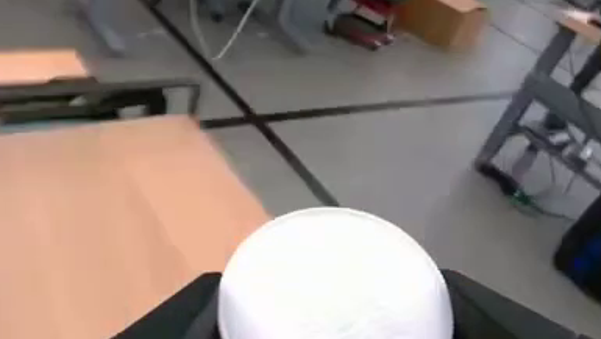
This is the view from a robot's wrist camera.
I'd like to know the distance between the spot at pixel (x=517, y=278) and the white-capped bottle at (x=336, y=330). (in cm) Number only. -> 220
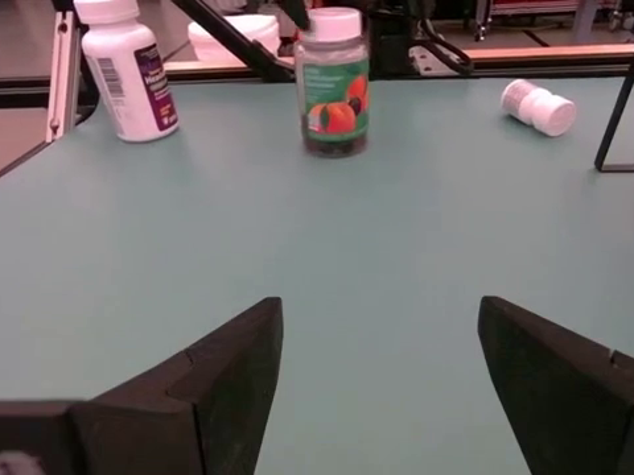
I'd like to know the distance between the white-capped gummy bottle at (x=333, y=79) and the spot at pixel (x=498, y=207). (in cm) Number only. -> 16
